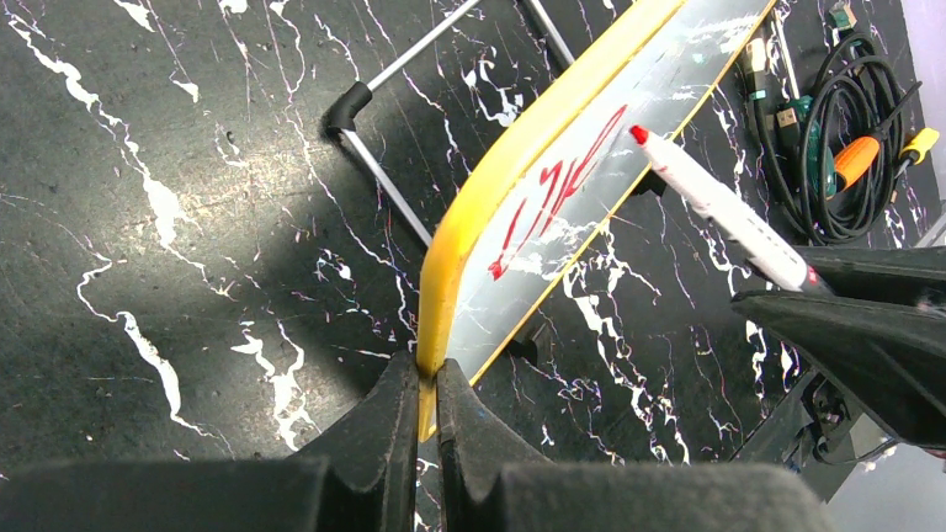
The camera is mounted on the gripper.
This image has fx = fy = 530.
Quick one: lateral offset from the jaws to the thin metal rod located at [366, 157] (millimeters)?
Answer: 32 millimetres left
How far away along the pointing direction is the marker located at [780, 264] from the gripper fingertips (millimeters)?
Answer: 26 millimetres
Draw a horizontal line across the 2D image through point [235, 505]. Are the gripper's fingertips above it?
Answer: yes
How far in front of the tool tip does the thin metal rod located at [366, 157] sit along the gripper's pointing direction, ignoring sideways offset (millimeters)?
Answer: 142 millimetres
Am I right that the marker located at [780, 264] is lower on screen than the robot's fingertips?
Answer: no
